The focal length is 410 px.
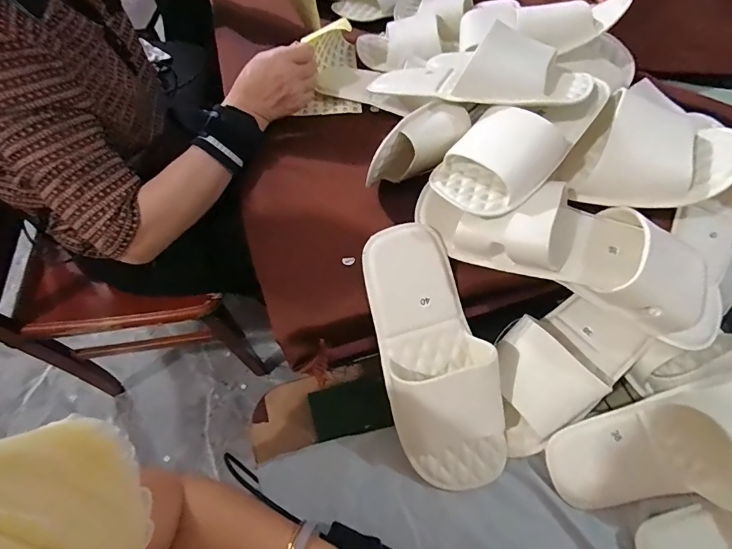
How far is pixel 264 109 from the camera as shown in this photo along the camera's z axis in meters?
0.515

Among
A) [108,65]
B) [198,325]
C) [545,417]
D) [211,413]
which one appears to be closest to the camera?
[545,417]

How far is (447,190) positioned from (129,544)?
365mm

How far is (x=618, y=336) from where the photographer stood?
0.444 m

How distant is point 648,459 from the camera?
0.394 meters

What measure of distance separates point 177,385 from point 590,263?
1074mm

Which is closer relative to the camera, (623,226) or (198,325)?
(623,226)

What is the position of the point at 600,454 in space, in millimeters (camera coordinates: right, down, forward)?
(231, 177, 400)

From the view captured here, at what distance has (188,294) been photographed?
96.6cm

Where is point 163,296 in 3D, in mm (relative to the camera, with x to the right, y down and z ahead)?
(-468, 50, 937)

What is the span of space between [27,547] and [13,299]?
0.844m

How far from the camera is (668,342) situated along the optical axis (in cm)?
42.6

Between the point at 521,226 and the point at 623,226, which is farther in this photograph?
the point at 623,226

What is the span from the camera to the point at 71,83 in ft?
1.397

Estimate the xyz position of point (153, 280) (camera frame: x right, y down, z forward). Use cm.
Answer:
(-47.3, 1.3, 90.6)

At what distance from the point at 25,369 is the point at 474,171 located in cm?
143.9

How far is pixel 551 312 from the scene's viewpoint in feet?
1.582

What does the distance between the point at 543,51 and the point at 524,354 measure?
12.17 inches

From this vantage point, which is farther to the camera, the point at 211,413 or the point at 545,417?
the point at 211,413

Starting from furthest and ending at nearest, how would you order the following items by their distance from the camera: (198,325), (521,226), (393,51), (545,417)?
(198,325), (393,51), (545,417), (521,226)

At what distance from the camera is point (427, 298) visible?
409mm

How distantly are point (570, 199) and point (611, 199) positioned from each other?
39mm

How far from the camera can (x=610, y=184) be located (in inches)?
16.50
